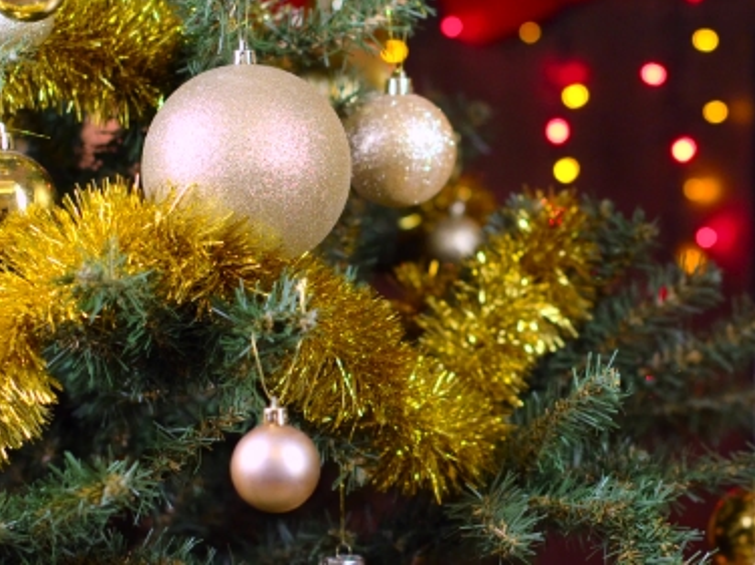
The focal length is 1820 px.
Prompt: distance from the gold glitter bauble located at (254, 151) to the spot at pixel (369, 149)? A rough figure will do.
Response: around 16 centimetres

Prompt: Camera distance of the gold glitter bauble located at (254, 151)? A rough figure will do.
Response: around 86 centimetres

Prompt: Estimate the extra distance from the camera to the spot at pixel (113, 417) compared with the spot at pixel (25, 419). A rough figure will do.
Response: around 15 centimetres

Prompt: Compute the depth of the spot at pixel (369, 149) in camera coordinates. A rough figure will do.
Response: around 101 centimetres

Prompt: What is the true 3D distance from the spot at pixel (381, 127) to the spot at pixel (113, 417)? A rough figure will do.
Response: around 22 centimetres

